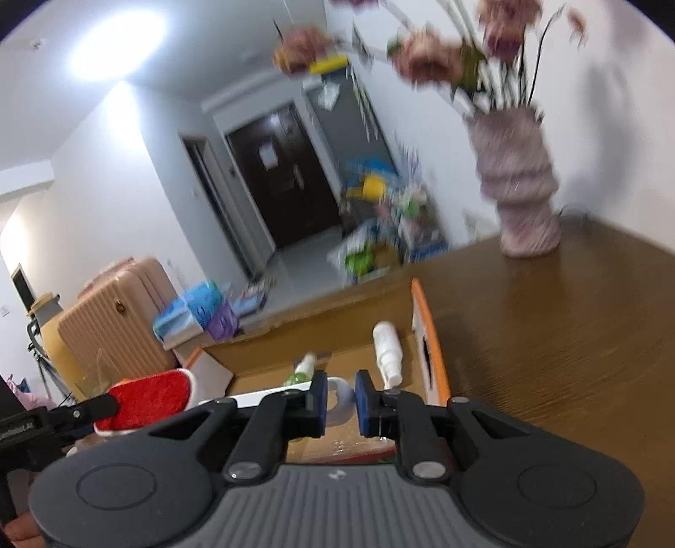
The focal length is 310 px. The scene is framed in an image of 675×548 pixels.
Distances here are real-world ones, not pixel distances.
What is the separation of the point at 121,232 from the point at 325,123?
86.23 inches

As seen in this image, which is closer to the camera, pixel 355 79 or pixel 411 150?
pixel 411 150

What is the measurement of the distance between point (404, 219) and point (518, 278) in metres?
1.610

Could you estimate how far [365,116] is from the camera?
2494 millimetres

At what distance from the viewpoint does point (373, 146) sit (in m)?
2.624

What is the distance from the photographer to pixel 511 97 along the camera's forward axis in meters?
0.310

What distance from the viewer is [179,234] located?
2.487m

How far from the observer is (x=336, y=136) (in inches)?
101.90

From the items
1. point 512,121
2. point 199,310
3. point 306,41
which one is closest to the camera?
point 306,41

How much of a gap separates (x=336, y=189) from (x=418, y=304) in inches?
174.16

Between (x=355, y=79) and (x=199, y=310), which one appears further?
(x=355, y=79)

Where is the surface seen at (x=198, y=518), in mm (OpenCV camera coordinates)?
(-24, 36, 39)

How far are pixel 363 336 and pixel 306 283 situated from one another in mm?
2774

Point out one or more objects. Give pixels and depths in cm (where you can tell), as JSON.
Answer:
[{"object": "white spray bottle", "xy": [387, 351], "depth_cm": 33.3}, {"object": "green bottle", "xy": [304, 366], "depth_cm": 36.8}, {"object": "box", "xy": [425, 333]}]

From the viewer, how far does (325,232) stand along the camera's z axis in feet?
15.452

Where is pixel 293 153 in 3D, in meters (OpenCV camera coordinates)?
(-0.663, -2.210, 4.201)

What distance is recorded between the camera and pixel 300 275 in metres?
3.443

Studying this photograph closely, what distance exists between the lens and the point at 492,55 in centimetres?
25.6
